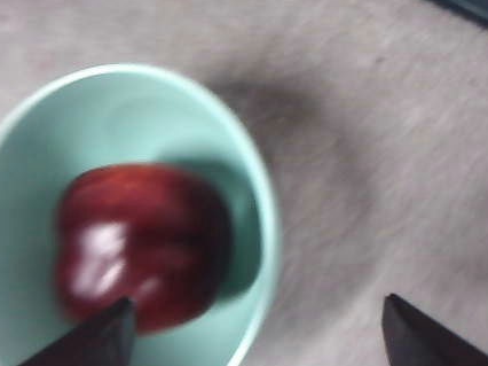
Before I pick it up, is the plum wider than 1.2 in? Yes.
depth of the plum
No need to be exact. Approximately 7 in.
